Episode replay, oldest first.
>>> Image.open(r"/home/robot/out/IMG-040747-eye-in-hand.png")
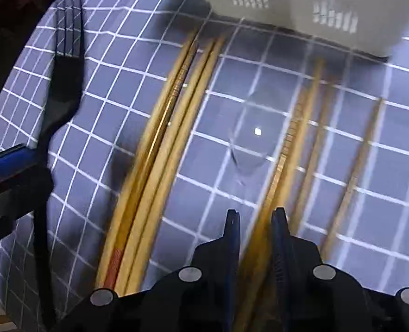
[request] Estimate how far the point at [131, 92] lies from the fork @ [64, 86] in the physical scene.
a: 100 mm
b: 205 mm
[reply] a
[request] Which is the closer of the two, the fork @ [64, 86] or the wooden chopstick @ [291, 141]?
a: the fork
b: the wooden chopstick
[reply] a
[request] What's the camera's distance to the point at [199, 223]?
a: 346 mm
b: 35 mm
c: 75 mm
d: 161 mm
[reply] d
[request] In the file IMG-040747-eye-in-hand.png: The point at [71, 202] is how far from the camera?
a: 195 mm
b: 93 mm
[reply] a
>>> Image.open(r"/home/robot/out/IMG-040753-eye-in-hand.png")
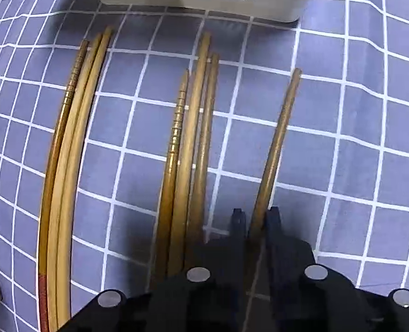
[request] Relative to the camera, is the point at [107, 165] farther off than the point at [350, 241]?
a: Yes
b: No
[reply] a
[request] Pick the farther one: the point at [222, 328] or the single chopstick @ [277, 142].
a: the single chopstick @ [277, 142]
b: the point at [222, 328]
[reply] a
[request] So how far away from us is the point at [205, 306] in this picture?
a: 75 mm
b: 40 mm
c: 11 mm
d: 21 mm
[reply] a
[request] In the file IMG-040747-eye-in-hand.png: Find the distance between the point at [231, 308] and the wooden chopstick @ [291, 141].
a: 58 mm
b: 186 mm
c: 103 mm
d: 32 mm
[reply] c
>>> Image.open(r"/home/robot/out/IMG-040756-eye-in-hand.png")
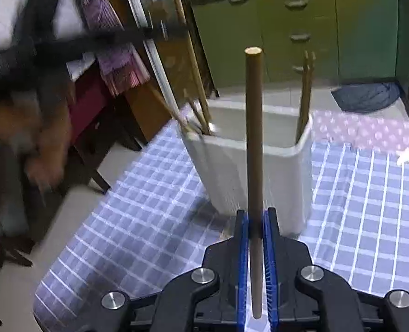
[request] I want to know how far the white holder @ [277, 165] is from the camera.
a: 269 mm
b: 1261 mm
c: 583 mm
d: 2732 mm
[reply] a
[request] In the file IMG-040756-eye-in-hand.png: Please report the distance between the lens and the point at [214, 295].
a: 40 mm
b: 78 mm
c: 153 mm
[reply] b
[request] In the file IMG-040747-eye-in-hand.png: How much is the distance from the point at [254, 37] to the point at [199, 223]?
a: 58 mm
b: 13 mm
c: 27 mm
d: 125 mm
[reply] d
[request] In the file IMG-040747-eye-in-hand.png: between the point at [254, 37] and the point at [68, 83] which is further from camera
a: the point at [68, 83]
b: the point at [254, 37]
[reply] b
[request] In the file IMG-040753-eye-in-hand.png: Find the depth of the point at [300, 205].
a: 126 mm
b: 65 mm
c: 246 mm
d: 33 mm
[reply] a
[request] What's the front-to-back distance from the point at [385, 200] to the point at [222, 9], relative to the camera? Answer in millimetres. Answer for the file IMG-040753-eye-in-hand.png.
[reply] 21 mm
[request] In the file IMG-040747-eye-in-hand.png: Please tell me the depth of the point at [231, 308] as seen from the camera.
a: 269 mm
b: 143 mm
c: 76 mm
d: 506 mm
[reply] c
